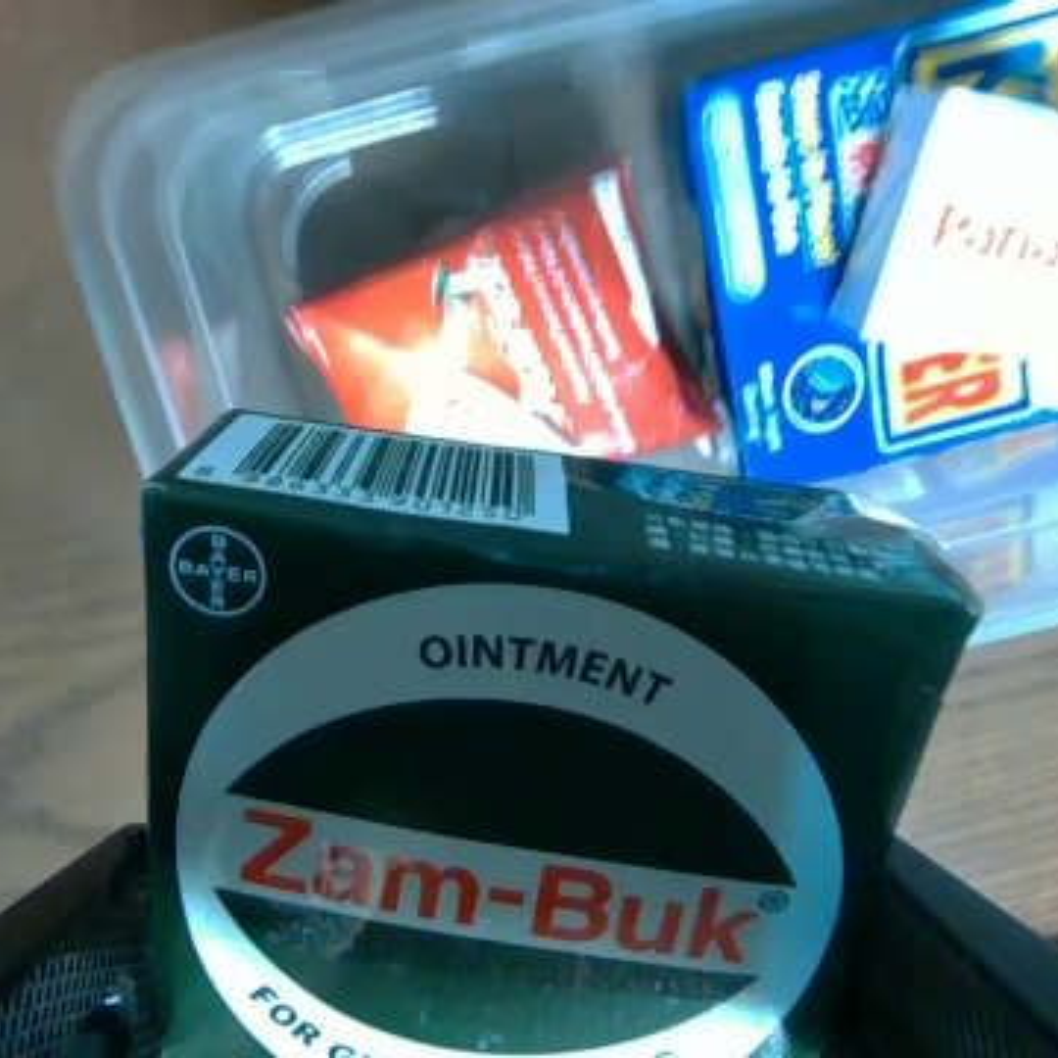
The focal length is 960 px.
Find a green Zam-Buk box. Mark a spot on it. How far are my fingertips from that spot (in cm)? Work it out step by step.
Where the fingertips would meet: pixel (464, 870), depth ≈ 9.5 cm
Green Zam-Buk box: pixel (548, 677), depth ≈ 7.1 cm
Forward = object depth - fingertip depth = 7.1 - 9.5 = -2.4 cm
Right of the fingertips ≈ 0.7 cm
Down from the fingertips ≈ -2.3 cm
Distance = √(forward² + right² + down²) = √((-2.4)² + 0.7² + (-2.3)²) = 3.4 cm
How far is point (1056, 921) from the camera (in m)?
0.34
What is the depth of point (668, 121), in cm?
24.0
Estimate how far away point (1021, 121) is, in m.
0.19
